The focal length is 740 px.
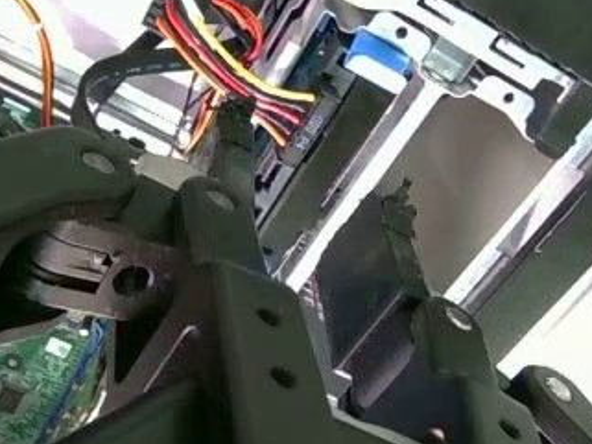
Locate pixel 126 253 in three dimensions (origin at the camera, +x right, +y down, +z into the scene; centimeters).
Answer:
(-2.6, 0.5, 10.9)

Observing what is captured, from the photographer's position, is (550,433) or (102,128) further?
(102,128)

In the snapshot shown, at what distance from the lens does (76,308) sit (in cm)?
10.7

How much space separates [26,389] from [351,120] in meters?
0.312

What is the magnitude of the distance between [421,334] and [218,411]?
48mm

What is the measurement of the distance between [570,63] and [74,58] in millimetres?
244

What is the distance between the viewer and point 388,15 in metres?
0.191

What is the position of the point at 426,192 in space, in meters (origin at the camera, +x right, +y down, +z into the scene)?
(0.056, -0.012, 0.319)

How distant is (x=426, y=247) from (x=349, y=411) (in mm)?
179

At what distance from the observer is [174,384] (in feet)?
0.270

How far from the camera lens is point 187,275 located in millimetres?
100

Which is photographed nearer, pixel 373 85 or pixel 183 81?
pixel 373 85

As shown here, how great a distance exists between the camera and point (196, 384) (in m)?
0.083

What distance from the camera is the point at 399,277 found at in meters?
0.129

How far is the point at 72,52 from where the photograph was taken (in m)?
0.349

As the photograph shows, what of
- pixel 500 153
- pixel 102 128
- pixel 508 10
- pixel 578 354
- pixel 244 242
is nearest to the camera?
pixel 244 242

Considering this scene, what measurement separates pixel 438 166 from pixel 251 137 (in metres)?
0.189

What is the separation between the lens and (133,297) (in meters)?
0.109

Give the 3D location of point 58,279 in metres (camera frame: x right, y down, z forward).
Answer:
(-0.035, 0.008, 0.106)

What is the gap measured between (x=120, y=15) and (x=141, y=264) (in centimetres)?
26.1

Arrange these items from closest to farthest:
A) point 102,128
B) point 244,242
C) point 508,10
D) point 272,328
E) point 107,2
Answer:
point 272,328 < point 244,242 < point 508,10 < point 107,2 < point 102,128

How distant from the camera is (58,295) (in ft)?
0.346
